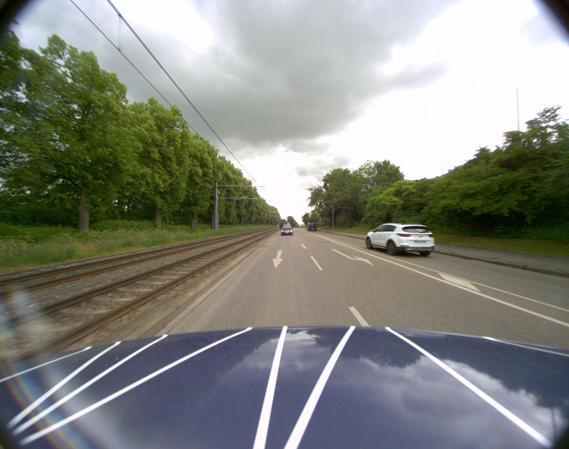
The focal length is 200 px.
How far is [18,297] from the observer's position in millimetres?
5009

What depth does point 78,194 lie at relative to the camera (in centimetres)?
1263

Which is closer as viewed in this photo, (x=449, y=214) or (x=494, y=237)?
(x=494, y=237)

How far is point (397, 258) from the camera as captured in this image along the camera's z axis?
9.60 metres

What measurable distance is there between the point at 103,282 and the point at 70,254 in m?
4.62

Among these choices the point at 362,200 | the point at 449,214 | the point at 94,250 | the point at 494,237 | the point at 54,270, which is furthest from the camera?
the point at 362,200

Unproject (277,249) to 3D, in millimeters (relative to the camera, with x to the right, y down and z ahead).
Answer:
(-573, 1549, 13501)

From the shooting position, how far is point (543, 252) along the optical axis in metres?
8.68

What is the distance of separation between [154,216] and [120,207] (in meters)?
4.14

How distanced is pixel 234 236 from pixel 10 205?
19999mm

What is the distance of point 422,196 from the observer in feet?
63.3

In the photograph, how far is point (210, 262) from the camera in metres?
10.3

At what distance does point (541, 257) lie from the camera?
849 centimetres

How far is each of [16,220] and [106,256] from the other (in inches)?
284

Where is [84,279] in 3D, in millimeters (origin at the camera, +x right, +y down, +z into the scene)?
(-6654, 1737, 6608)

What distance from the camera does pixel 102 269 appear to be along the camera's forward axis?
8.46m

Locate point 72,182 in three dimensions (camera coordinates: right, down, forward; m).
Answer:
(-13.29, -2.77, 12.48)

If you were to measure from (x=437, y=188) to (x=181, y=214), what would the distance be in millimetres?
27344

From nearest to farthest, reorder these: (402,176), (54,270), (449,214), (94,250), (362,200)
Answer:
(54,270), (94,250), (449,214), (362,200), (402,176)

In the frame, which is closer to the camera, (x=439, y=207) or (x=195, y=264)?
(x=195, y=264)

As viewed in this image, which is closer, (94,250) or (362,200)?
(94,250)

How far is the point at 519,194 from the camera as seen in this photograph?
1017 cm

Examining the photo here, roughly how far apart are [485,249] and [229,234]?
97.5ft
